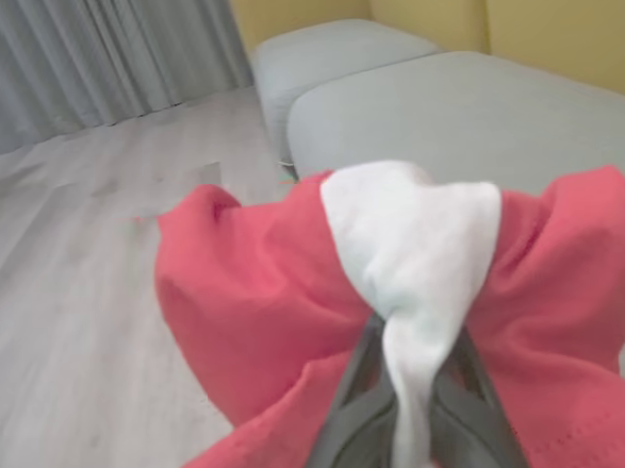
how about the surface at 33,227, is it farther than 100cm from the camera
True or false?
true

